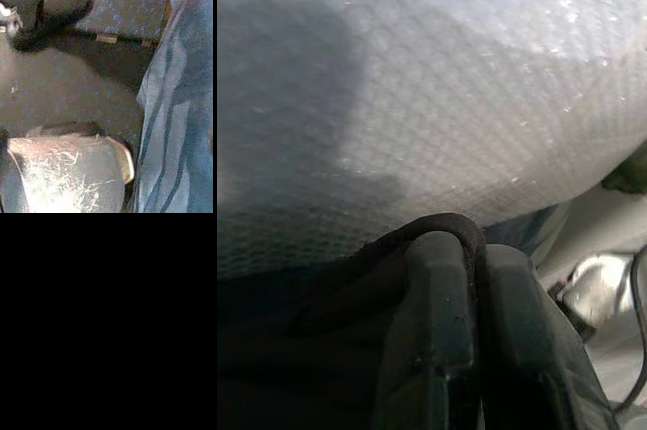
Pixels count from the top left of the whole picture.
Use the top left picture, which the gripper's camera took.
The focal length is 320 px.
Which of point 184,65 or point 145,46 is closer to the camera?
point 184,65

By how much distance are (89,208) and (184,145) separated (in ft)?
0.46

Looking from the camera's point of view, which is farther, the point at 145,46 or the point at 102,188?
the point at 145,46

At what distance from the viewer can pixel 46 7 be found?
2.039 feet

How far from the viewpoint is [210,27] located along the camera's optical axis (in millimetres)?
265

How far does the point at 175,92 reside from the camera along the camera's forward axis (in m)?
0.31

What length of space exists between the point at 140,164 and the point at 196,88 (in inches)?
6.39

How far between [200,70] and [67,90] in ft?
1.31

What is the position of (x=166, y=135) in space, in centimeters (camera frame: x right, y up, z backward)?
(6.0, -2.9, -32.7)

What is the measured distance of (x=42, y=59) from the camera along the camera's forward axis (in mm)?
647

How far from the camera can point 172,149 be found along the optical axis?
12.19 inches

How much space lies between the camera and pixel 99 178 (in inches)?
7.06

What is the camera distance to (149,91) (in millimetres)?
396

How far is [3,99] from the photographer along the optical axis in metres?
0.64

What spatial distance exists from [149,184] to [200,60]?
15.9 centimetres

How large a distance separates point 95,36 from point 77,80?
0.320ft

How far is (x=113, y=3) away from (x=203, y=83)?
1.428 feet

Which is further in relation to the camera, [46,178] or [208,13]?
[208,13]

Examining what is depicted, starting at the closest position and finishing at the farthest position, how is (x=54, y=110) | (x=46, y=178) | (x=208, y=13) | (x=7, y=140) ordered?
(x=7, y=140) → (x=46, y=178) → (x=208, y=13) → (x=54, y=110)

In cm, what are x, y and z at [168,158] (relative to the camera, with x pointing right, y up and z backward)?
(6.1, -5.1, -32.0)

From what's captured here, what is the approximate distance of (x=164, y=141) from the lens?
1.087 ft

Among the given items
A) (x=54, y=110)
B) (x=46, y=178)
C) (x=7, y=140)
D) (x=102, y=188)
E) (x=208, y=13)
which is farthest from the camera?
(x=54, y=110)

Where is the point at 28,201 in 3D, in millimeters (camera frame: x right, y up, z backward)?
(-30, -36, -119)
